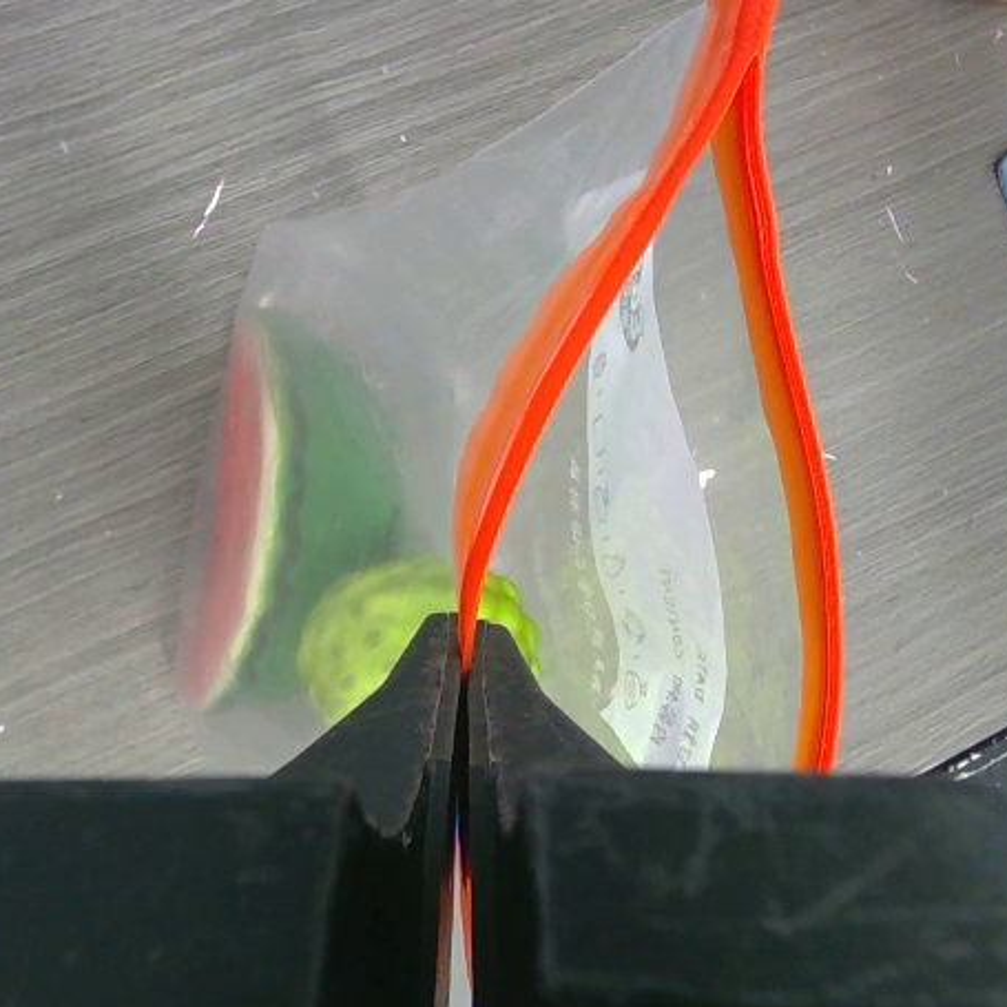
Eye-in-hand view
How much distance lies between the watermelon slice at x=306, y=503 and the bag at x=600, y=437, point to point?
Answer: I'd say 13.0 centimeters.
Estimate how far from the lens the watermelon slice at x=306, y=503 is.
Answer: Its depth is about 36.1 centimeters.
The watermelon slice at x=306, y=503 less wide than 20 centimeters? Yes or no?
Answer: Yes.
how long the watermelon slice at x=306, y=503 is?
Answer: Roughly 14.7 centimeters.
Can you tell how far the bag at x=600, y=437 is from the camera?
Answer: I'd estimate 38.0 centimeters.
